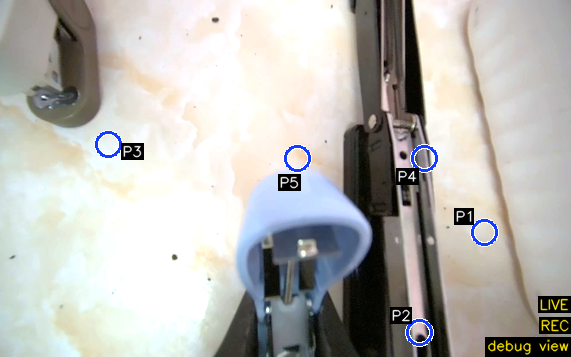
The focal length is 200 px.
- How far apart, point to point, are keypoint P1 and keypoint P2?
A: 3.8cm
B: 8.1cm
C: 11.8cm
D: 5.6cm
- B: 8.1cm
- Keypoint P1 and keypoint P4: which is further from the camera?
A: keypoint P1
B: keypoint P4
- A: keypoint P1
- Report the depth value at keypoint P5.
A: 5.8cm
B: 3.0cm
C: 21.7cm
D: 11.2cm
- D: 11.2cm
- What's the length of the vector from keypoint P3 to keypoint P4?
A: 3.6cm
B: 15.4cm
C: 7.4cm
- B: 15.4cm
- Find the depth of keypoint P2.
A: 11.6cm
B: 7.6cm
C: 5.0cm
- B: 7.6cm
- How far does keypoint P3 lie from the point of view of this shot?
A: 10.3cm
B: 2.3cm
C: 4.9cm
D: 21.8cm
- A: 10.3cm
